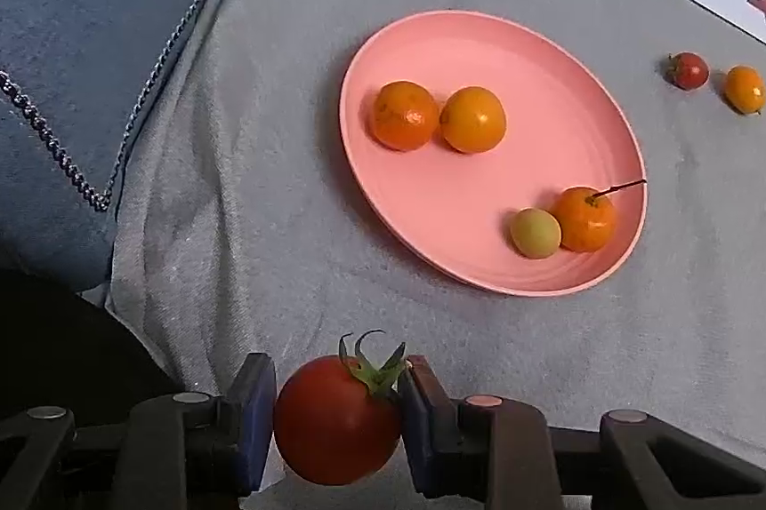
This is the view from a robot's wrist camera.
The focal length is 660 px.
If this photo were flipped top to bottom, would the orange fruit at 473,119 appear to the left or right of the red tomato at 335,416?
right
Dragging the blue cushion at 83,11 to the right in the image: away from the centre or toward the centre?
toward the centre
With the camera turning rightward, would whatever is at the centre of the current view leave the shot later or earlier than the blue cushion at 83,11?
later
